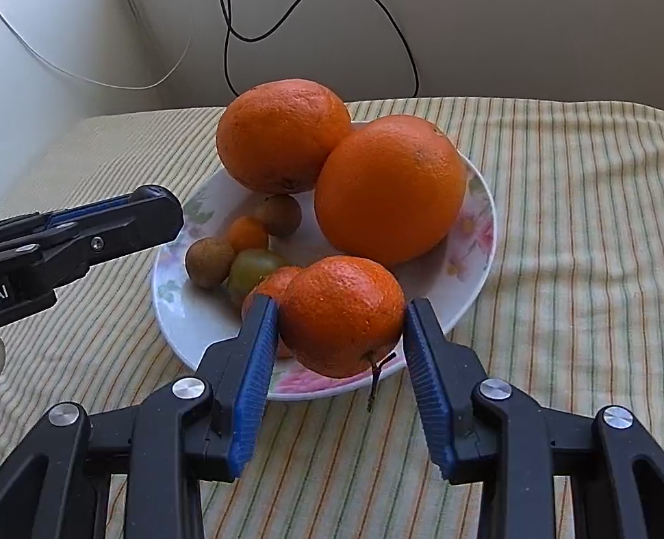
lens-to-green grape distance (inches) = 7.7
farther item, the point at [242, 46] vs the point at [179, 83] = point at [179, 83]
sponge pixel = no sponge visible
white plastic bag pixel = not visible
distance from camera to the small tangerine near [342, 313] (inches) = 4.3
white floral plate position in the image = [478, 208]
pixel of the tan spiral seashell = tan spiral seashell not found
